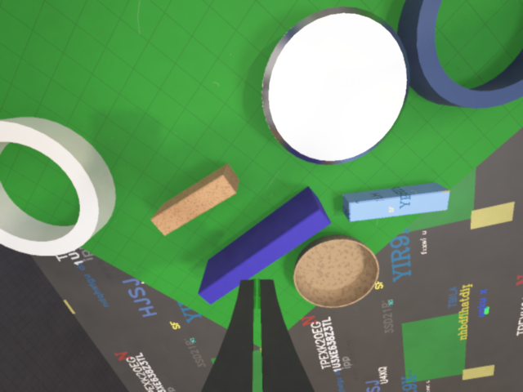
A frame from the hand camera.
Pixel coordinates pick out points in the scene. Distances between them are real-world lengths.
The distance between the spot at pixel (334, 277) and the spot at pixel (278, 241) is 94 mm.
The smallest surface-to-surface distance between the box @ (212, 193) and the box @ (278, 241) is 39 mm.
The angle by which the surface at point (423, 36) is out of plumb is 90 deg.
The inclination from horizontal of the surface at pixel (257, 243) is 90 deg.
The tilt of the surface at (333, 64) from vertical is 90 deg.
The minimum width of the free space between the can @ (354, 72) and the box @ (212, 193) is 42 mm.
